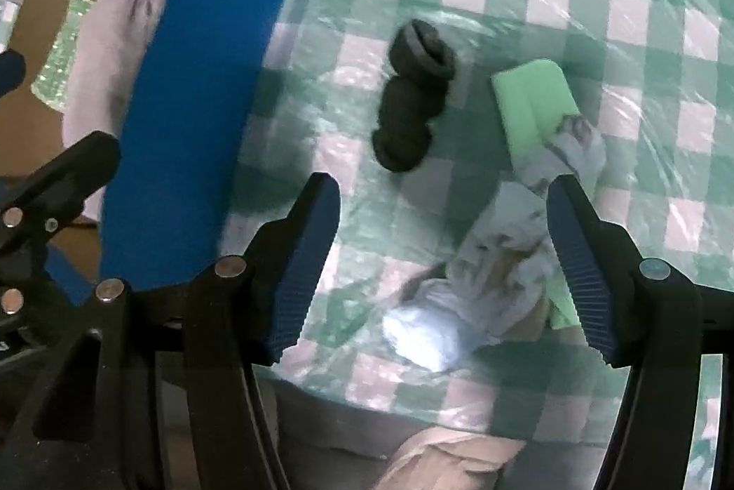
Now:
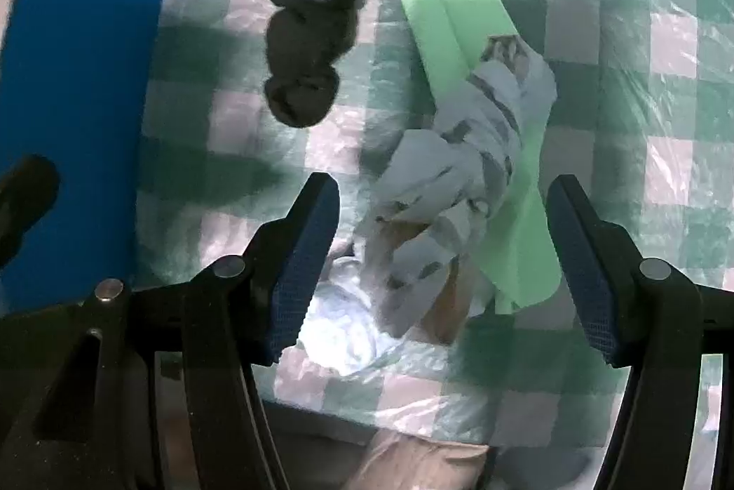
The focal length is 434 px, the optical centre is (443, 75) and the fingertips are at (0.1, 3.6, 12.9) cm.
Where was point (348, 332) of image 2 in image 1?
[443, 337]
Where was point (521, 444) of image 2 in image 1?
[556, 441]
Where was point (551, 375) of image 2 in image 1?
[585, 383]
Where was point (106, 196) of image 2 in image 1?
[199, 212]
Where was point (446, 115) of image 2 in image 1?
[530, 172]
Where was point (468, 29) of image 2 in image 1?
[542, 106]
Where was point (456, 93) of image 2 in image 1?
[537, 155]
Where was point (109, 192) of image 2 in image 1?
[202, 209]
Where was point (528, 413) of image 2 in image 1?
[564, 414]
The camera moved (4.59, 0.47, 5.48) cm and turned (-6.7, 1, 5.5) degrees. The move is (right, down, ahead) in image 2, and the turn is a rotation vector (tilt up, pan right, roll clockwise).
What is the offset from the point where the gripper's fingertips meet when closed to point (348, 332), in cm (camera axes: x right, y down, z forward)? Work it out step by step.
Same point in image 1: (443, 337)
Lens distortion: too large to triangulate
Estimated depth ≈ 14.8 cm
Right of the camera ≈ -3.8 cm
Down from the camera ≈ 10.2 cm
Offset = (right, down, depth) - fingertips = (-3.8, 10.2, 14.8) - (0.1, 3.6, 12.9) = (-3.9, 6.6, 1.9) cm
Between the fingers? no
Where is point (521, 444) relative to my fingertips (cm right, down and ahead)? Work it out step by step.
Same point in image 1: (556, 441)
Lens distortion: too large to triangulate
Estimated depth ≈ 15.7 cm
Right of the camera ≈ 4.0 cm
Down from the camera ≈ 18.6 cm
Offset = (right, down, depth) - fingertips = (4.0, 18.6, 15.7) - (0.1, 3.6, 12.9) = (3.9, 15.0, 2.8) cm
Between the fingers? no
